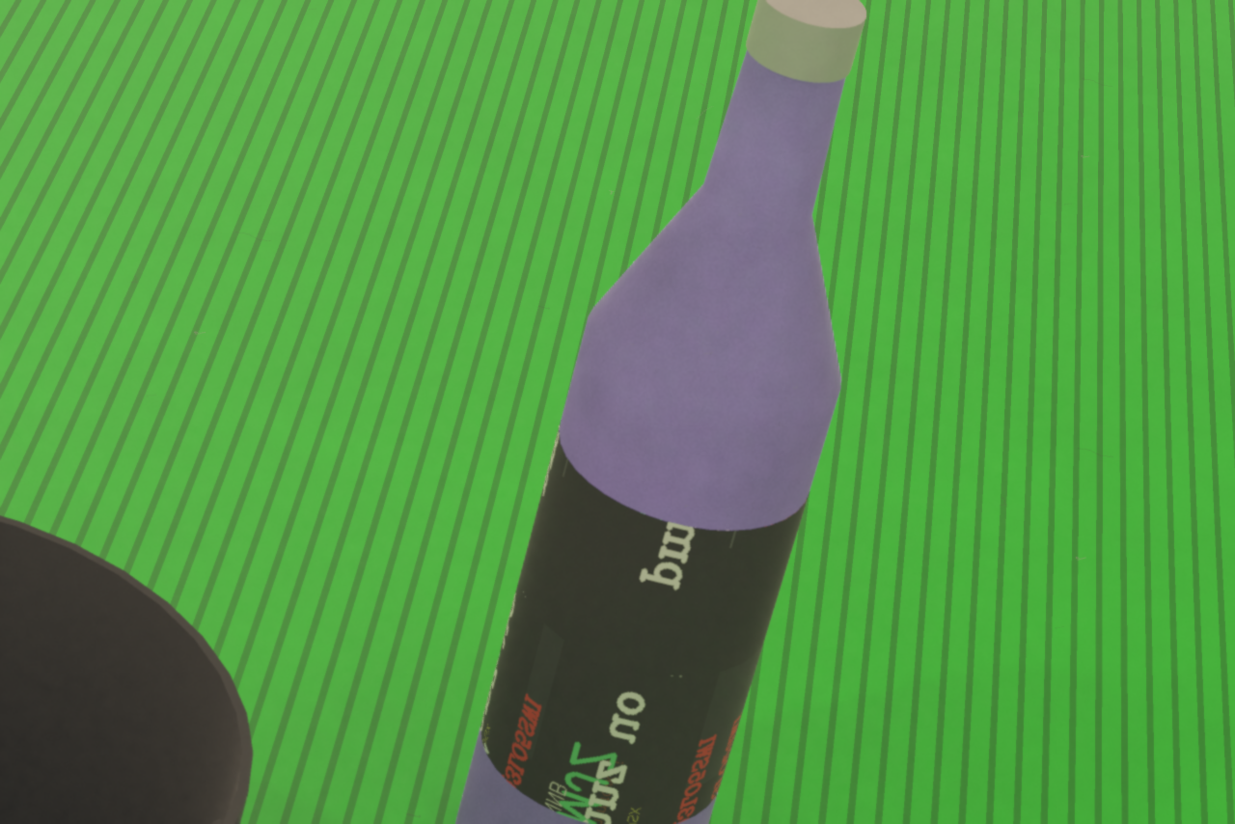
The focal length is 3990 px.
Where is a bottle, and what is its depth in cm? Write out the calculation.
Pixel: (678, 472)
Edges: (570, 388), (819, 455)
Size in the image = √((819 − 570)² + (455 − 388)²) = 258 px
True size ≈ 7.5 cm
Depth = focal length × true size / size in the image = 3990 × 7.5 / 258 = 116.0 cm
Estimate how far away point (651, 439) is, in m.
1.129
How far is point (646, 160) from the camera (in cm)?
165.6
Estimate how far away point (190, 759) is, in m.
1.107
